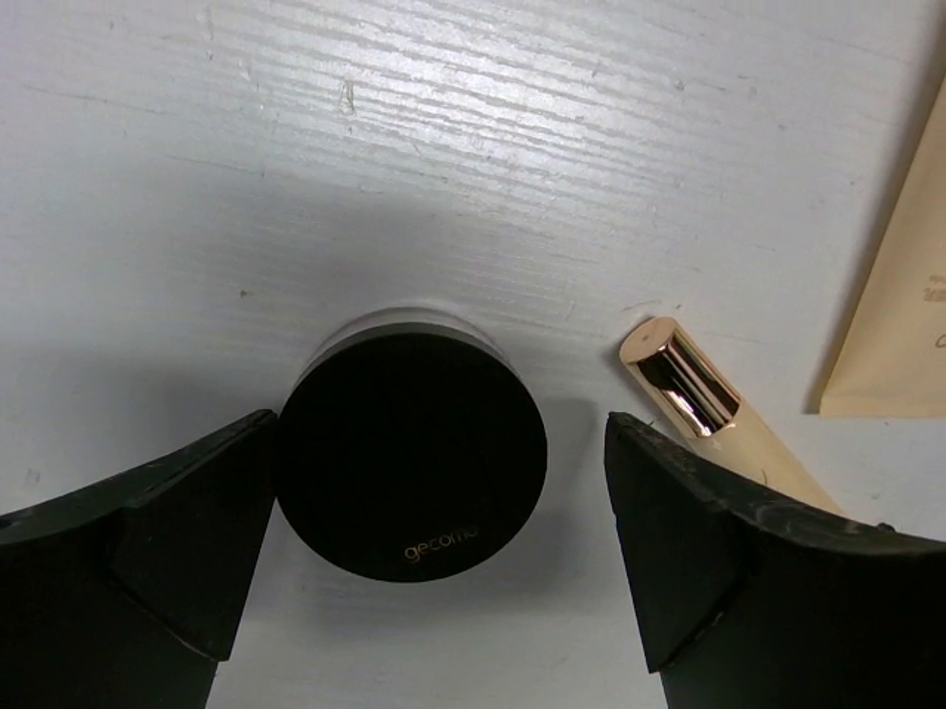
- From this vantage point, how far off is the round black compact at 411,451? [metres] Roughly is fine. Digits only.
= 0.13
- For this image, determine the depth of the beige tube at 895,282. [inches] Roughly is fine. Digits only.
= 6
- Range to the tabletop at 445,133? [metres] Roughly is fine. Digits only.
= 0.14
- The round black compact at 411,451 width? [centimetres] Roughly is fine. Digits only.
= 6
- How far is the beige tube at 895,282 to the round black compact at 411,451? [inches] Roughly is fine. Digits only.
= 5
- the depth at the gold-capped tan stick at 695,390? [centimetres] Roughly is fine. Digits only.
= 14
